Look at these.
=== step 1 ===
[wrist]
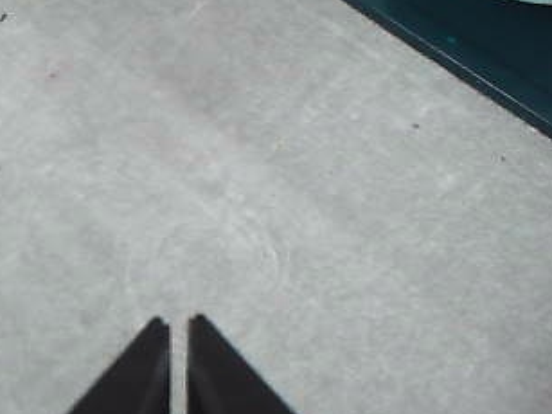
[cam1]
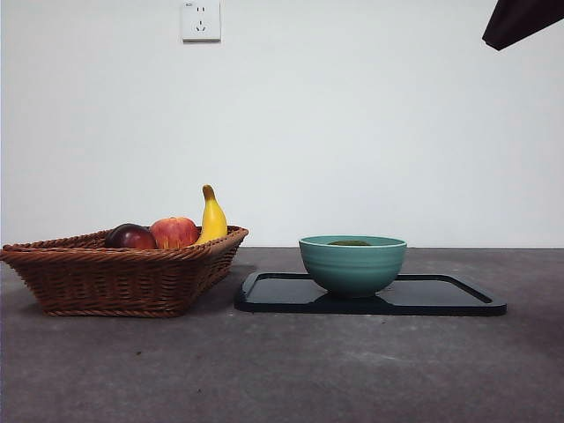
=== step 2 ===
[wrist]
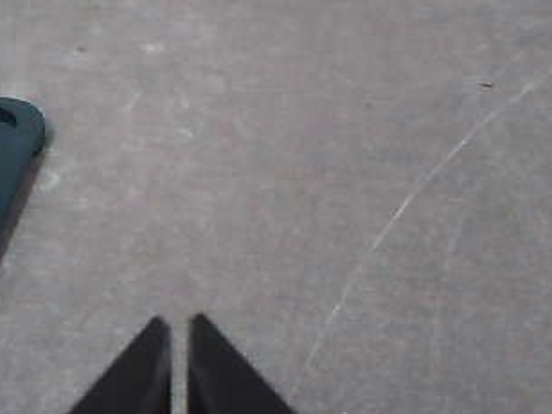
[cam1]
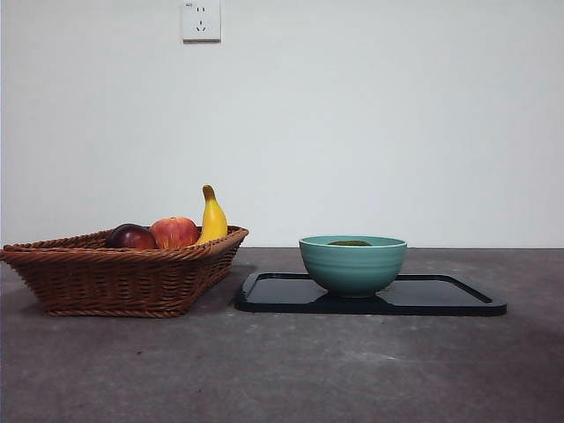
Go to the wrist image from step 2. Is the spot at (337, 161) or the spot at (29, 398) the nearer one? The spot at (29, 398).
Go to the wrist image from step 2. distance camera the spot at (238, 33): 46.9 centimetres.
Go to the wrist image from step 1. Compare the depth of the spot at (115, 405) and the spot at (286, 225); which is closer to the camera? The spot at (115, 405).
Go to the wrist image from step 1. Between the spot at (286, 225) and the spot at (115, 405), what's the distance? 23.4 centimetres.
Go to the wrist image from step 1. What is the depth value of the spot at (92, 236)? 33.2 centimetres.
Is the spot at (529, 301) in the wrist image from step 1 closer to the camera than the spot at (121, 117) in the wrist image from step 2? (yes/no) Yes.
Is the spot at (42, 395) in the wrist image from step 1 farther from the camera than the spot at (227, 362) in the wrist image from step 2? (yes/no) Yes.
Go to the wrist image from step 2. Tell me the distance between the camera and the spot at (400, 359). 28.4 centimetres.
